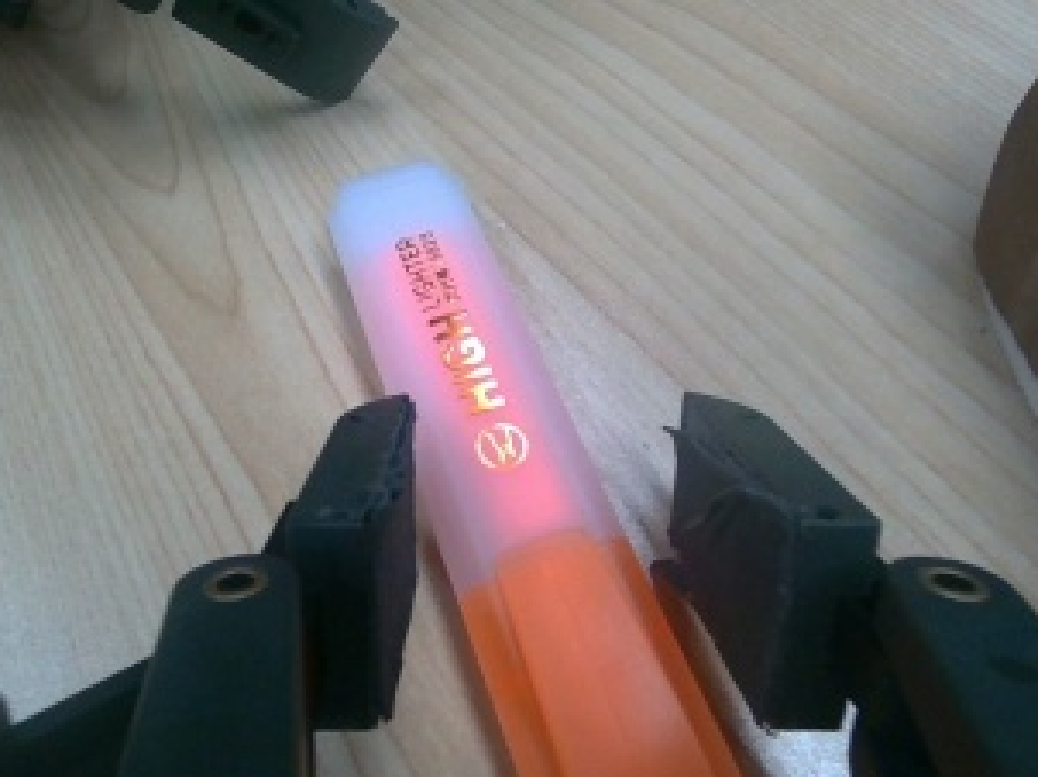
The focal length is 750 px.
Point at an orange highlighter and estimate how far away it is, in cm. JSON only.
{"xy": [613, 737], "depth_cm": 8.3}
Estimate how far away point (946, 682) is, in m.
0.055
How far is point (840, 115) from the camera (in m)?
0.156
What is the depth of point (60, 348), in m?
0.138
